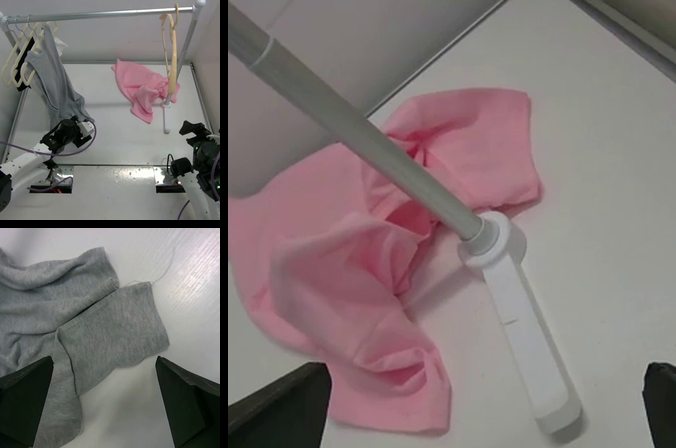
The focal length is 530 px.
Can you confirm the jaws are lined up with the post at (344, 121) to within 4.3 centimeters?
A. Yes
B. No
B. No
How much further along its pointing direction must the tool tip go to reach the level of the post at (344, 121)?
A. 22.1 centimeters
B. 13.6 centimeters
A. 22.1 centimeters
